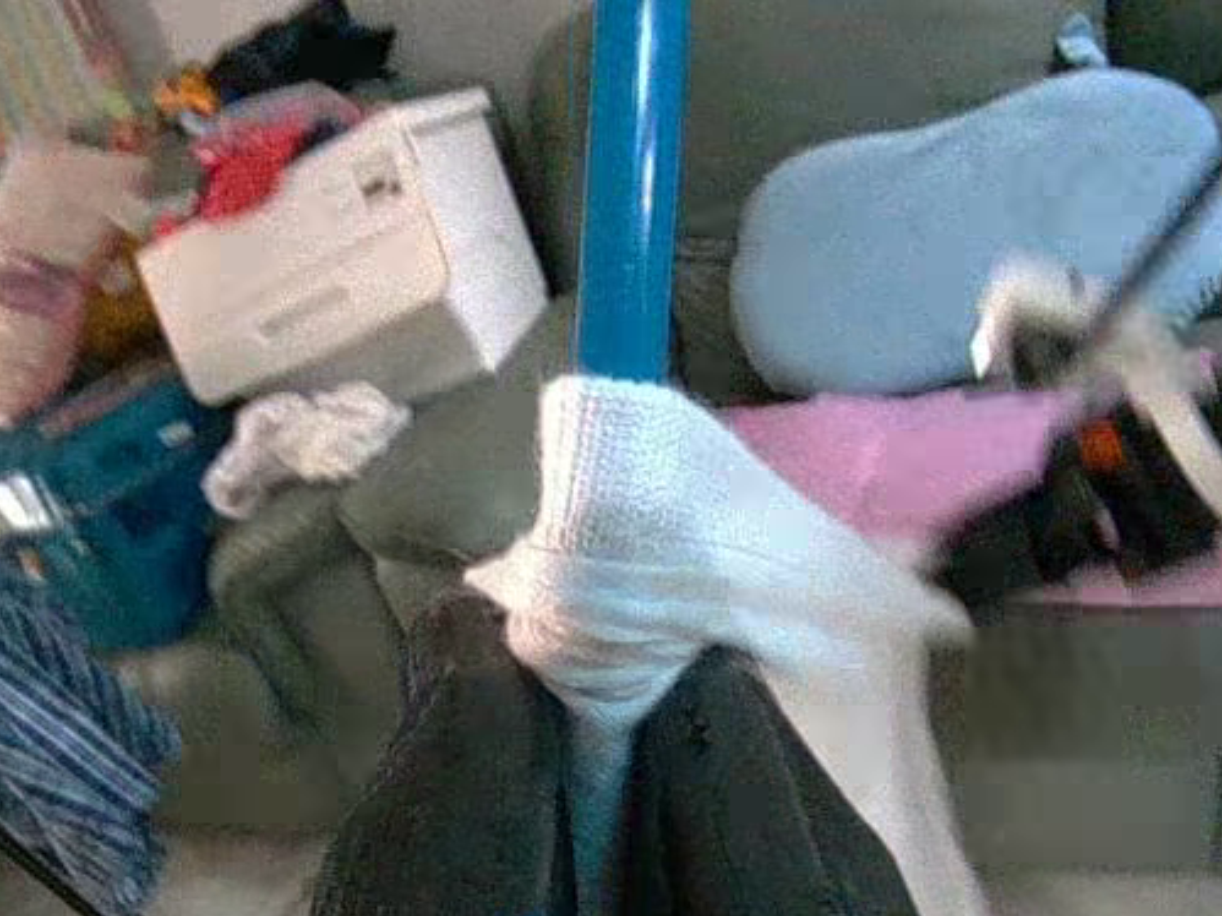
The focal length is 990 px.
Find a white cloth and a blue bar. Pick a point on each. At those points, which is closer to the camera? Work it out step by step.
White cloth: at (329, 434), depth ≈ 104.0 cm
Blue bar: at (645, 160), depth ≈ 7.5 cm
Compare the depths: 7.5 < 104.0
Closer to the camera: blue bar
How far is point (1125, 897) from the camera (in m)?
0.958
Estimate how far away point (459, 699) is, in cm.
7.1
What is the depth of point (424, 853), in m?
0.062
